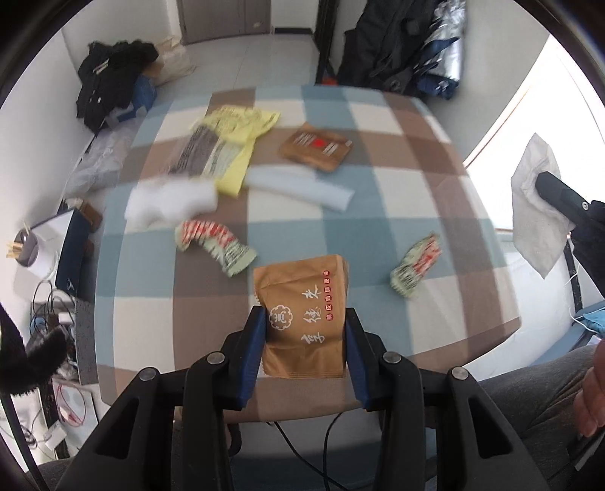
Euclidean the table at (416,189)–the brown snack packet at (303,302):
0.193 metres
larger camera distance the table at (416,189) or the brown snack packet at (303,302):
the table
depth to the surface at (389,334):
0.170 metres
